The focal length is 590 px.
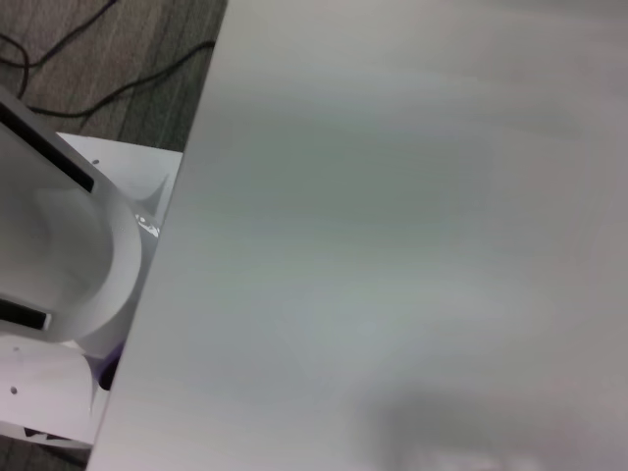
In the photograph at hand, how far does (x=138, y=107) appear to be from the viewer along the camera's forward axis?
121.1 cm

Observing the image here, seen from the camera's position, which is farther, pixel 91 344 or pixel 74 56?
pixel 74 56

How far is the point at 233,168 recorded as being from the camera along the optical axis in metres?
0.26

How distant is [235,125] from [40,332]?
18.49 inches

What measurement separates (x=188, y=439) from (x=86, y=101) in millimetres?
1152

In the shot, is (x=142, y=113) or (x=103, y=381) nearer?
(x=103, y=381)

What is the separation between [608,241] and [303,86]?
14.1 cm

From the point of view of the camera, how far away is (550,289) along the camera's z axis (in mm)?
226

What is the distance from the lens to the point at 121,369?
0.23 m

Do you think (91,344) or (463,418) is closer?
(463,418)

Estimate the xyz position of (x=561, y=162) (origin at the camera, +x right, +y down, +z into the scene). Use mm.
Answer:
(97, -30, 241)

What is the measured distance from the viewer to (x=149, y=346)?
23.5 cm

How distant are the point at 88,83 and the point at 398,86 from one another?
44.75 inches

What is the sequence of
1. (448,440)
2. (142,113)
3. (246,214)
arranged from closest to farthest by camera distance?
(448,440) → (246,214) → (142,113)

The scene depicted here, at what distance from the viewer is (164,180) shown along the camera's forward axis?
836 millimetres

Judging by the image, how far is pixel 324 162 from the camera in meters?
0.25

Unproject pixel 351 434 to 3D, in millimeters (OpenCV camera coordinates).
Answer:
(11, 72, 218)

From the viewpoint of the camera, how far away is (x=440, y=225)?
0.782 ft

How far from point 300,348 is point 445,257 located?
2.64 inches

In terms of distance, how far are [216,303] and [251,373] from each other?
3.1 cm

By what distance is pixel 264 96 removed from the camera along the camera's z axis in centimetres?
26.5

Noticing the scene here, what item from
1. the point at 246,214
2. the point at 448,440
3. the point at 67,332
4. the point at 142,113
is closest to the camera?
the point at 448,440

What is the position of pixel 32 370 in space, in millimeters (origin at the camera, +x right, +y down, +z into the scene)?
(-350, 162, 730)
